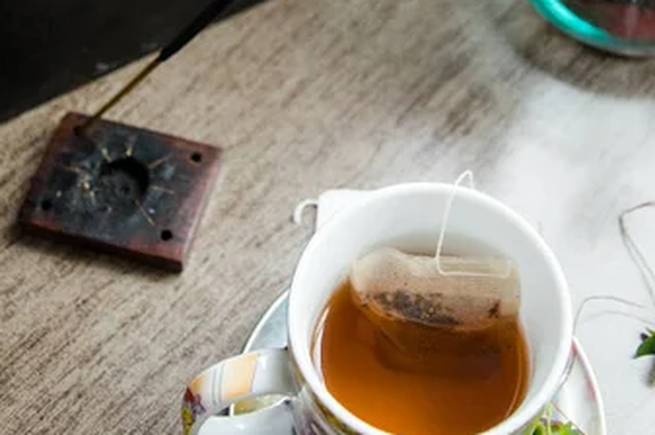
If I'm looking through this camera, how far away is the tea bag?
64.0cm

If I'm looking through this camera, how far away is the wooden incense holder?
73.0cm

If I'm looking through this camera, how far away is point (432, 237)?
64.8cm

If I'm looking through this camera, how far away is point (432, 218)?
64.4cm

